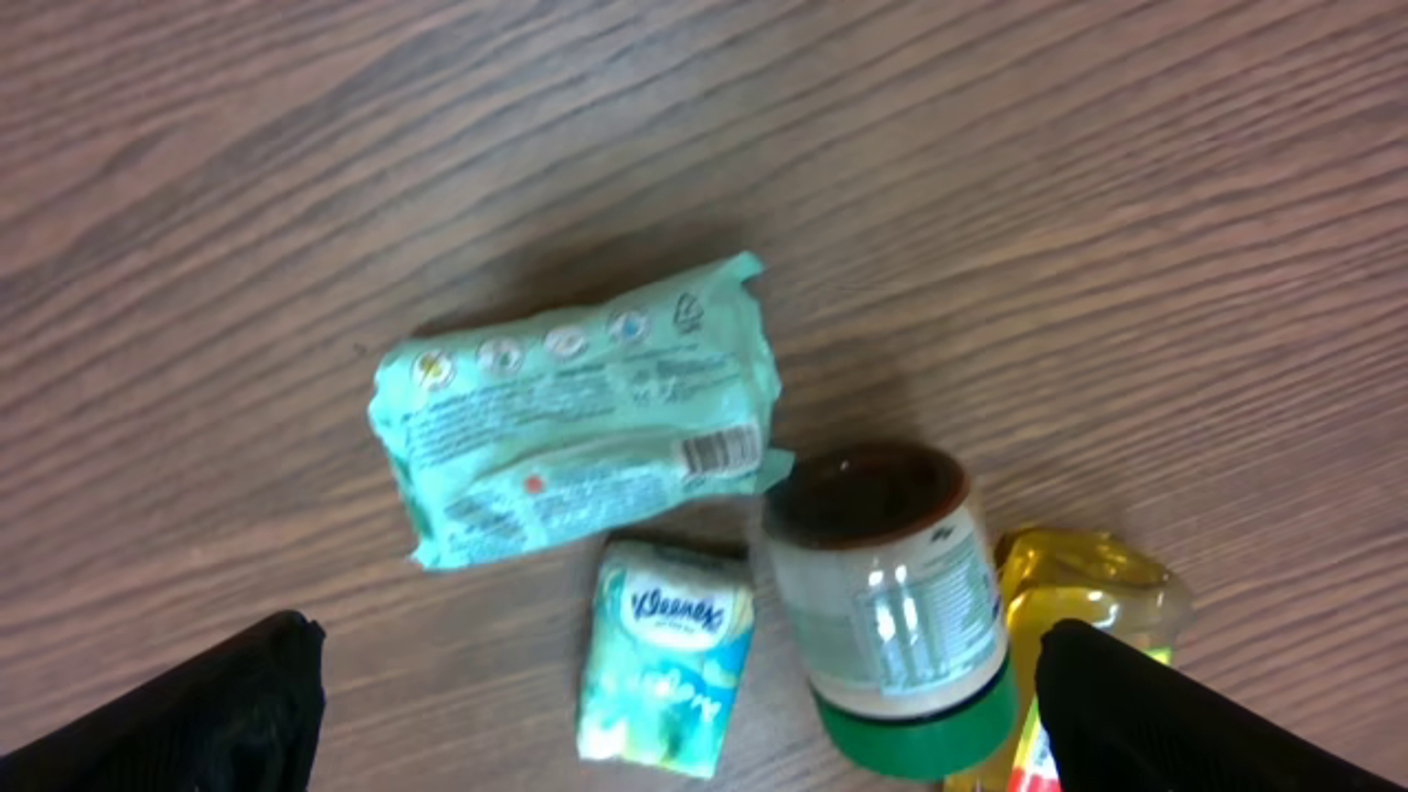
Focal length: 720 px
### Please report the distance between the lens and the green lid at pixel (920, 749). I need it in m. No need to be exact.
0.21

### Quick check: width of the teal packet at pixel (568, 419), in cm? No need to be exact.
7

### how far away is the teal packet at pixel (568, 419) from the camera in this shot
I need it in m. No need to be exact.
0.22

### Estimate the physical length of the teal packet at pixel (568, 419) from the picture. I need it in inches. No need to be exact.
5

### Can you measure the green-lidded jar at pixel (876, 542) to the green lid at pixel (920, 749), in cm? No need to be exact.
7

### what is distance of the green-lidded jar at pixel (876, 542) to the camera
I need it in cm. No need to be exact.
19

